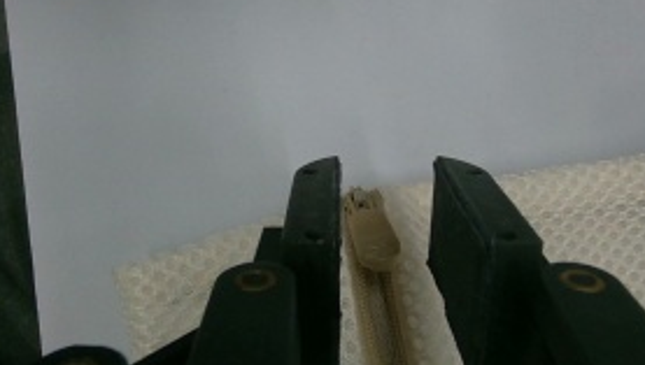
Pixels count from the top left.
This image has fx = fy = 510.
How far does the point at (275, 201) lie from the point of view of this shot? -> 14.7 cm
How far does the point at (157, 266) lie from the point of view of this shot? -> 13.1 cm
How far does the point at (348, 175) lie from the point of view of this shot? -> 14.8 cm
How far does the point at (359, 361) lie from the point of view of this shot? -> 11.5 cm
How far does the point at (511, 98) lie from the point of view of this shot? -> 15.1 cm
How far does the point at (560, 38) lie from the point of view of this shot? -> 15.5 cm
